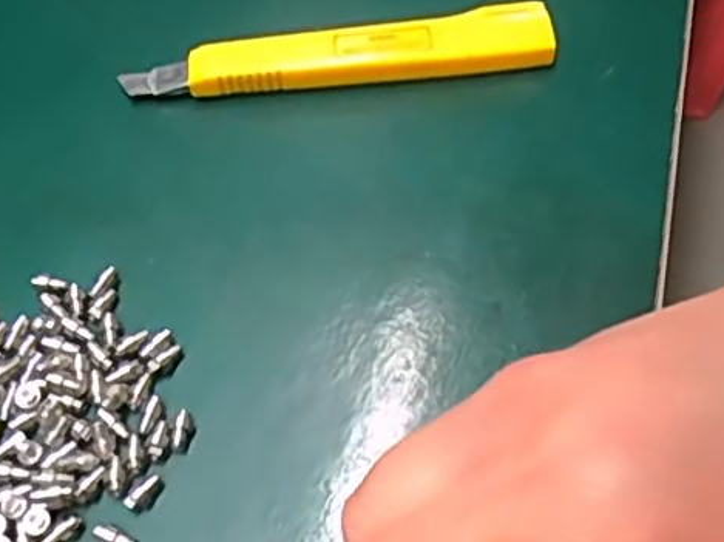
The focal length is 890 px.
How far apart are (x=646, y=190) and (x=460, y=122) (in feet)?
0.193

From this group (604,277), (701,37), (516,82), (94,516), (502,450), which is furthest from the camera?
(701,37)

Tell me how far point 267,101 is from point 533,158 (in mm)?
84

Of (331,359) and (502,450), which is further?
(331,359)

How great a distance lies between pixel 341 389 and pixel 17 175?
5.13 inches

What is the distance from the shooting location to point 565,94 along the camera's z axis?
27.8 cm

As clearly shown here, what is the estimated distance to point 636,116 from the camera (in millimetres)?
272

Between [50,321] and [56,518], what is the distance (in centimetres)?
5.4

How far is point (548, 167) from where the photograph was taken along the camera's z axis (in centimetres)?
26.6

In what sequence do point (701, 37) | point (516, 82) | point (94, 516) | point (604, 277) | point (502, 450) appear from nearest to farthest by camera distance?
point (502, 450) → point (94, 516) → point (604, 277) → point (516, 82) → point (701, 37)

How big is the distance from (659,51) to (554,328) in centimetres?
10.8

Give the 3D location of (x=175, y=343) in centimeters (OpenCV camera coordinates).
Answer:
(-5.0, 1.9, 23.7)

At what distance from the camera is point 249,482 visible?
0.219 metres

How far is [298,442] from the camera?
8.79 inches

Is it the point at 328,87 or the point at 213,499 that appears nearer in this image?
the point at 213,499

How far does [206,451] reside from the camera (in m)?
0.224

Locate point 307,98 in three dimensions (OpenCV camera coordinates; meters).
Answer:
(-0.017, -0.054, 0.278)

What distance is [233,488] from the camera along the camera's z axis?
219mm

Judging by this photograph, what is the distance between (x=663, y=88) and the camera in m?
0.277

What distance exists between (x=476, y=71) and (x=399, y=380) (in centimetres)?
10.7

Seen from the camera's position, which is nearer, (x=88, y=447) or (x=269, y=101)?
(x=88, y=447)

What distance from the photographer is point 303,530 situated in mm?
212

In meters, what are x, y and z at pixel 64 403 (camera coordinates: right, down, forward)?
(-0.076, 0.034, 0.227)
